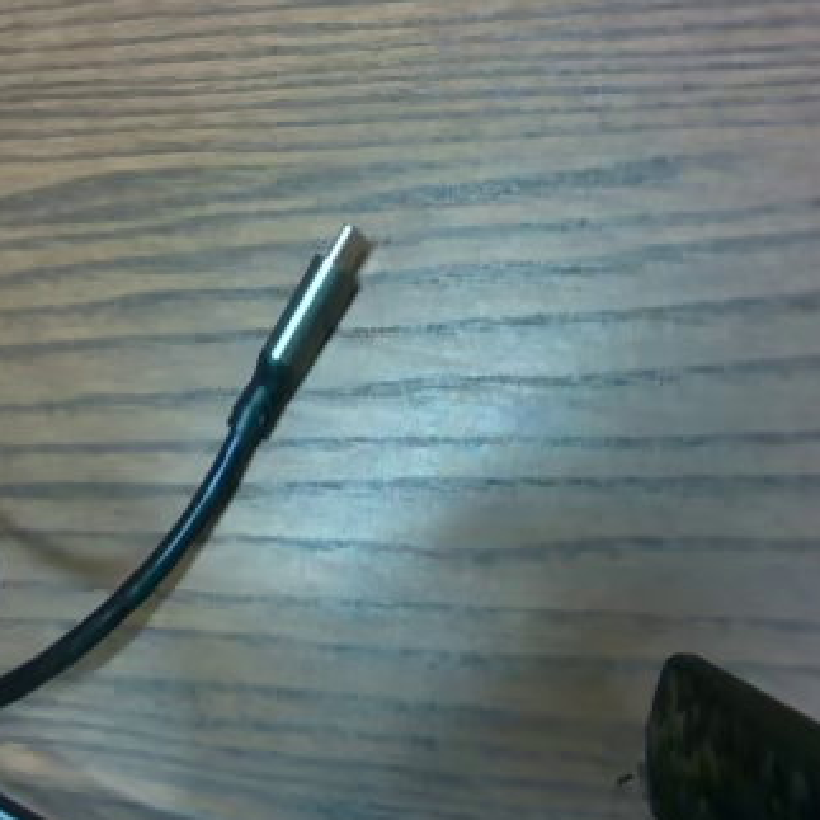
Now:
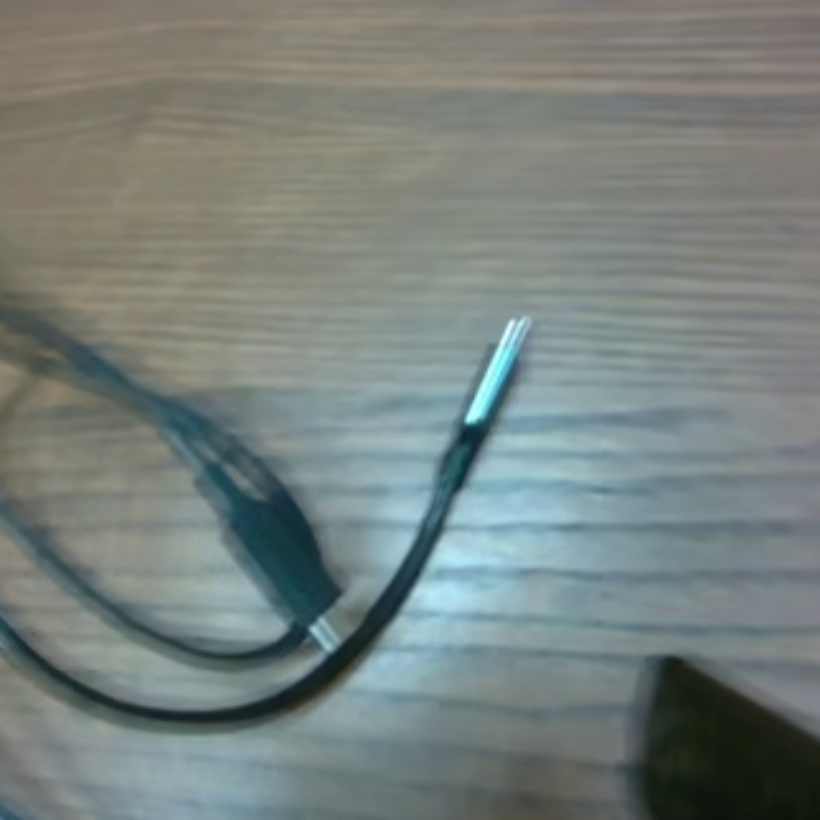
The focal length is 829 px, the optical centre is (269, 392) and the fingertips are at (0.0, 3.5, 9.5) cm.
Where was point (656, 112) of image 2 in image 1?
out of view
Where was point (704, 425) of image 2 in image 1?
[706, 175]
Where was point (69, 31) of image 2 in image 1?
out of view
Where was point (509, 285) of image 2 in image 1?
[449, 11]
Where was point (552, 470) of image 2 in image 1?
[502, 250]
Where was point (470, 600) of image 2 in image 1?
[399, 421]
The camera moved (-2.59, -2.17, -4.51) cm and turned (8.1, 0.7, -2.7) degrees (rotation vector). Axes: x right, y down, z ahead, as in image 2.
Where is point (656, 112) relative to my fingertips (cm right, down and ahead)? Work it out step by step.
Match in image 1: out of view, so can't triangulate
Estimated depth ≈ 22.1 cm
Right of the camera = (x - centre x) · depth / focal length = (656 - 269) · 22.1 / 829 = 10.3 cm
Down from the camera = (y - centre y) · depth / focal length = (112 - 392) · 22.1 / 829 = -7.5 cm
Offset = (right, down, depth) - fingertips = (10.3, -7.5, 22.1) - (0.0, 3.5, 9.5) = (10.3, -11.0, 12.6) cm
Between the fingers? no
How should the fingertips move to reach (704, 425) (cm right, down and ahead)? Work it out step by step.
Match in image 1: (706, 175)
Lens distortion: small
Without the rotation = (706, 175) rotated by (-8.1, -0.7, 2.7) degrees = (689, 317)
Disparity in y = 317 - 425 = -108 px
Pixels from centre = 317 - 392 = -75 px
Depth = (focal length · move down - pixels from centre · move ahead) / disparity = (829 · (-2.17) - (-75) · (-4.51)) / (-108) = (-1798.93 - 338.25) / (-108) = -2137.18 / (-108) = 19.8 cm
Right of the camera = (x - centre x) · depth / focal length = (704 - 269) · 19.8 / 829 = 10.4 cm
Down from the camera = (y - centre y) · depth / focal length = (425 - 392) · 19.8 / 829 = 0.8 cm
Offset = (right, down, depth) - fingertips = (10.4, 0.8, 19.8) - (0.0, 3.5, 9.5) = (10.4, -2.7, 10.3) cm
Between the fingers? no
